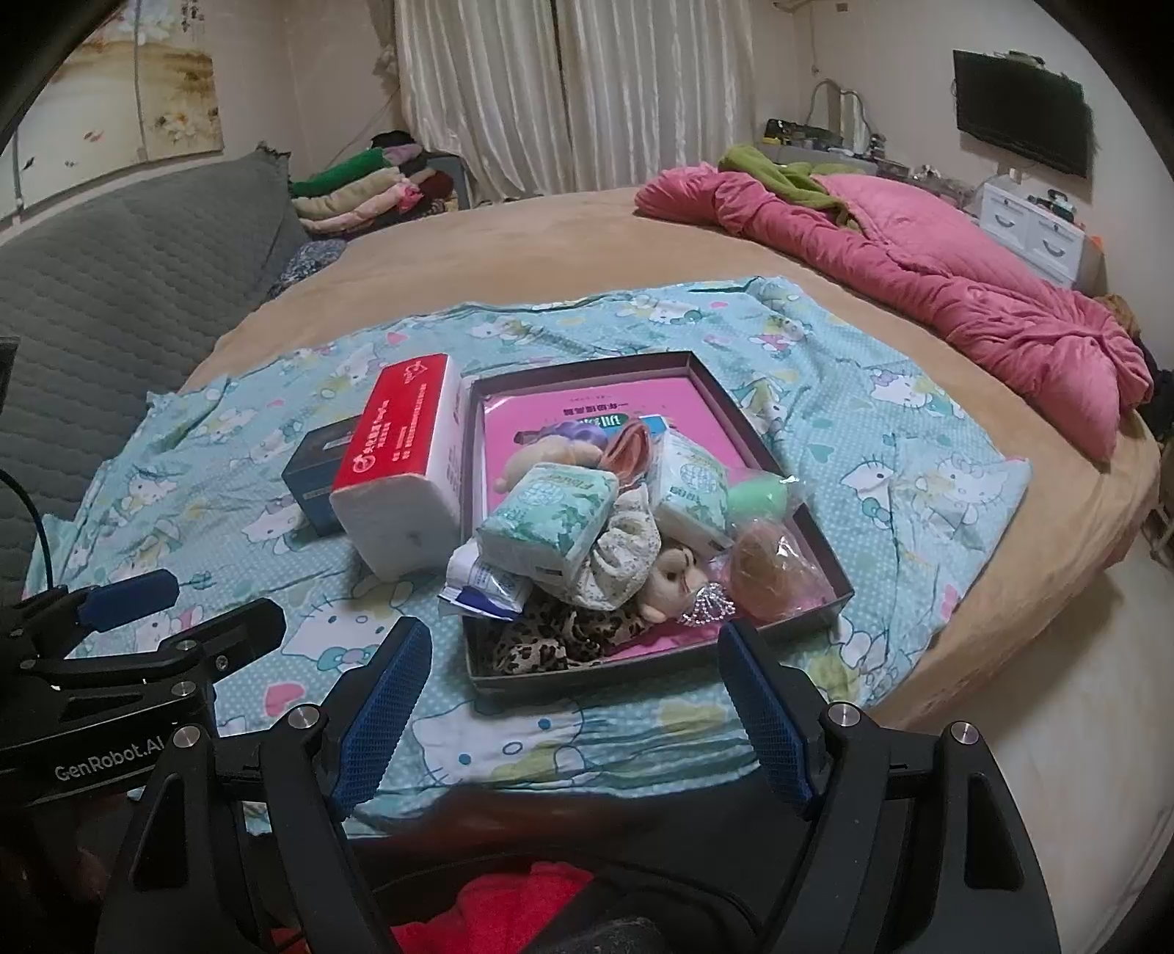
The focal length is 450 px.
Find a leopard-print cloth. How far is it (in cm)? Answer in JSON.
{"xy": [552, 637], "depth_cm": 23.4}
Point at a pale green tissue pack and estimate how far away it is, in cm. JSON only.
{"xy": [544, 528], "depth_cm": 21.7}
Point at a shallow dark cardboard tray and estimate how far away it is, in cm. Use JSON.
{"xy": [670, 362], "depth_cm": 44.2}
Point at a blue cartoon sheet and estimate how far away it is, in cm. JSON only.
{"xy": [915, 501], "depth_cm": 30.3}
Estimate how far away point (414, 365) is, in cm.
37.1
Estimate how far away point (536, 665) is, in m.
0.22
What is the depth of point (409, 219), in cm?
159.0
